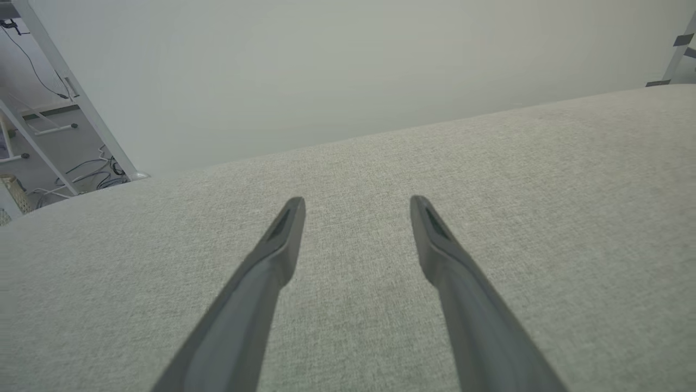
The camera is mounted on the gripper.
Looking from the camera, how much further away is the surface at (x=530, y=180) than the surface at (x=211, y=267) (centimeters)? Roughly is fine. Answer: Around 3 centimetres deeper.
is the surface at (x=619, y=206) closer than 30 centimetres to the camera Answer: Yes.
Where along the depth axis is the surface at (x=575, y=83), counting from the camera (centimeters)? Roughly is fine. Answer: I'd say 54 centimetres.
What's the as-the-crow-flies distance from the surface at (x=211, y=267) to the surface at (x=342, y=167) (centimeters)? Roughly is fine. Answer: Roughly 14 centimetres in a straight line.
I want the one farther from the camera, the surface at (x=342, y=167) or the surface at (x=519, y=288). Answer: the surface at (x=342, y=167)
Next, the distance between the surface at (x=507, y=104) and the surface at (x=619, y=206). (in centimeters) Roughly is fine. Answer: I'd say 45 centimetres.
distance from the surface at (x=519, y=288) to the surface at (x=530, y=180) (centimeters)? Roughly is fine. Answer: Around 11 centimetres.
